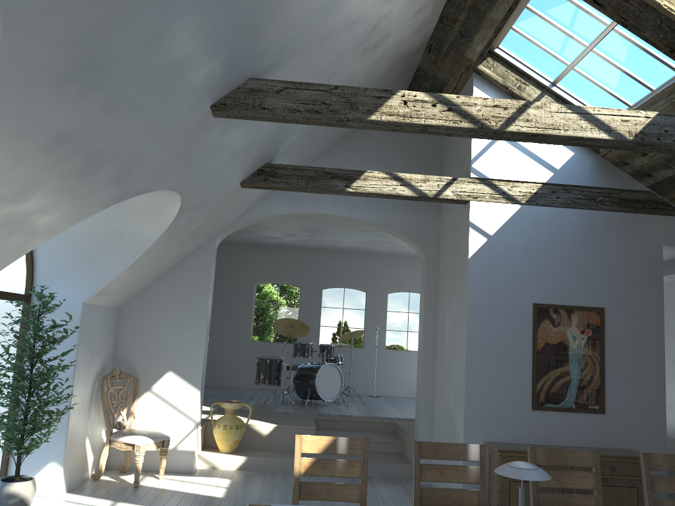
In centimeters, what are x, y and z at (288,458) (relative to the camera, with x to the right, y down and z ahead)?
(-59, 246, 702)

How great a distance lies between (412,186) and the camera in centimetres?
599

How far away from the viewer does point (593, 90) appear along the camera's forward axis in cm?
578

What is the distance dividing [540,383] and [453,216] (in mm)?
2025

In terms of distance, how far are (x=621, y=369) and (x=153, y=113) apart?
197 inches

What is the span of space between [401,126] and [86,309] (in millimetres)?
3680

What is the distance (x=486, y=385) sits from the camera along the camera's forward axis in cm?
573

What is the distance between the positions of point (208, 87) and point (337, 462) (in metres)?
2.49

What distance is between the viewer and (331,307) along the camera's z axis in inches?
483

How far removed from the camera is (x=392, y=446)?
7.79 m

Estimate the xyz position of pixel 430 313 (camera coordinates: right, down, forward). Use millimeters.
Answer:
(1129, 738, 7076)

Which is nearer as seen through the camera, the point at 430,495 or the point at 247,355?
the point at 430,495

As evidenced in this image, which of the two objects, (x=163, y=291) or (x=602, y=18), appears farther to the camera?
(x=163, y=291)

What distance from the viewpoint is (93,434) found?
20.5 feet

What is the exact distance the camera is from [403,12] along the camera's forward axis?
4.94 metres

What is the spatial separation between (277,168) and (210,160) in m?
1.22

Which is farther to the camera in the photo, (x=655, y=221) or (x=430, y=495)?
(x=655, y=221)

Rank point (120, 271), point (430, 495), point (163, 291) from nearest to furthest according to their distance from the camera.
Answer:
point (430, 495) < point (120, 271) < point (163, 291)

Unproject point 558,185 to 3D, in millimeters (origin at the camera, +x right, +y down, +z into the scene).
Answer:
(2302, -703, 6084)

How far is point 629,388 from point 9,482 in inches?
223

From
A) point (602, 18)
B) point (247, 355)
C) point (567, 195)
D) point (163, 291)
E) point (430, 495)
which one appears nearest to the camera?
point (430, 495)

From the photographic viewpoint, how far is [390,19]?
4.86 meters

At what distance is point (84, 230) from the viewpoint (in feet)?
18.2
